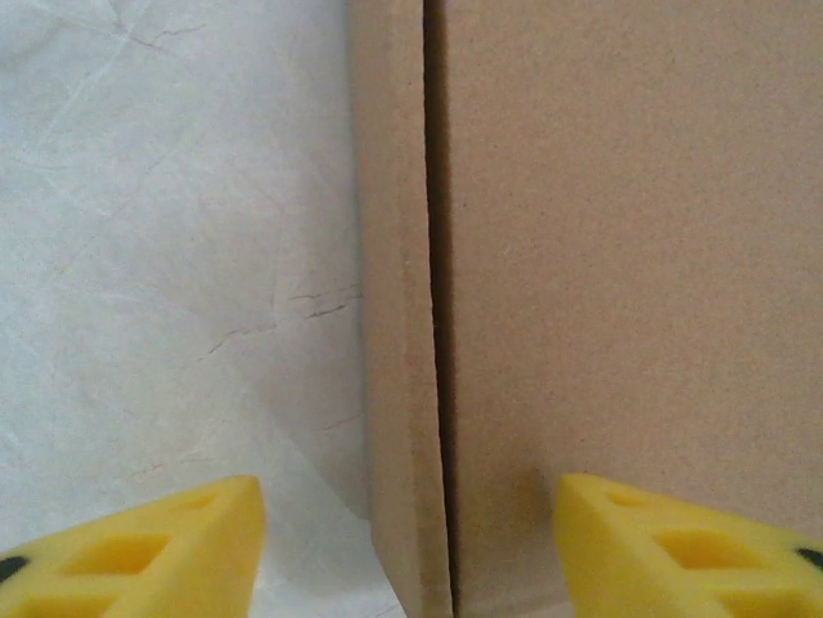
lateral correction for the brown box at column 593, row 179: right
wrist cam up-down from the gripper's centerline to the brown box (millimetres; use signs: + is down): -52
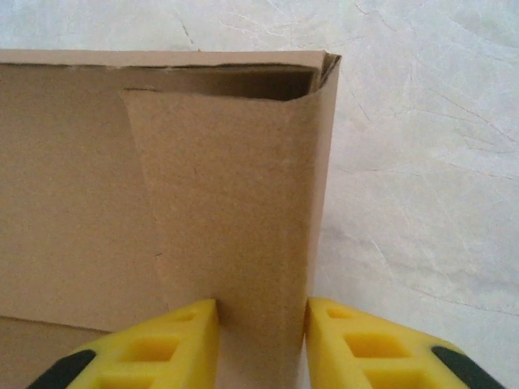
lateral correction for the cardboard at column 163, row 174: left
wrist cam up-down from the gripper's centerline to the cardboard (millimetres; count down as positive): -42
